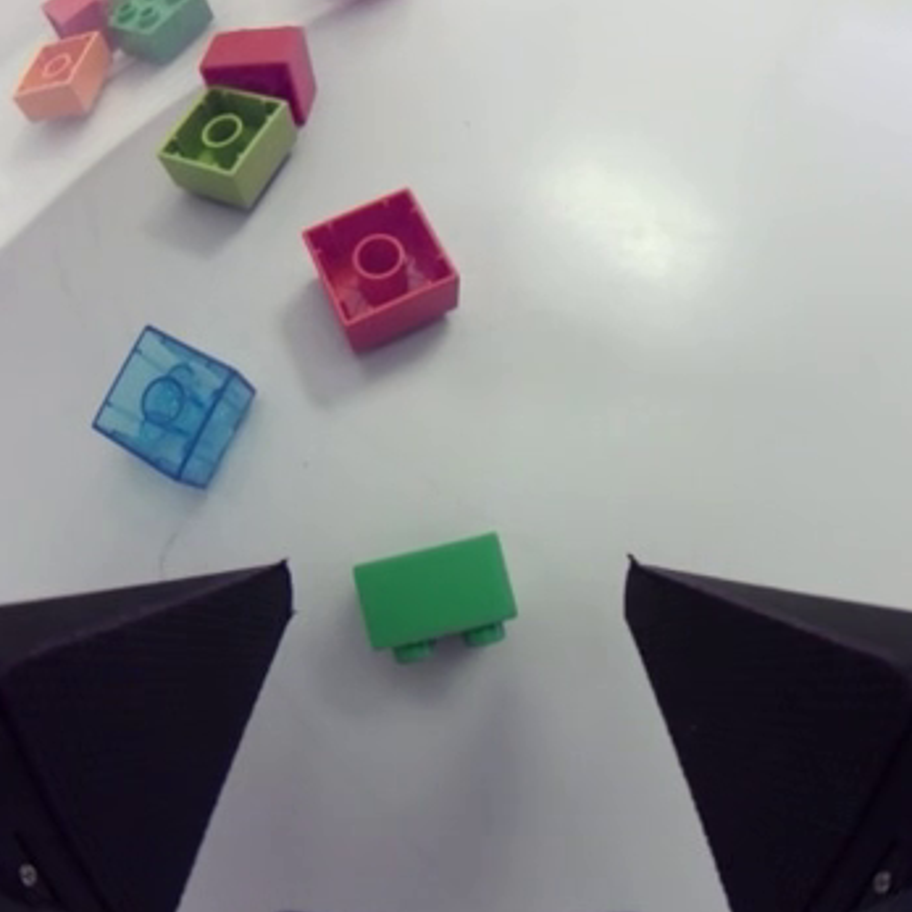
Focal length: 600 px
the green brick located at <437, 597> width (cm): 1.9
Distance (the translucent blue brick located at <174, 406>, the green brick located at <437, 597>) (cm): 8.1
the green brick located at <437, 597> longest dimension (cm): 3.1
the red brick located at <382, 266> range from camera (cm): 15.7
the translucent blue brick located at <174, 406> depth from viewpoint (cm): 14.0
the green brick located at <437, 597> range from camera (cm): 12.1
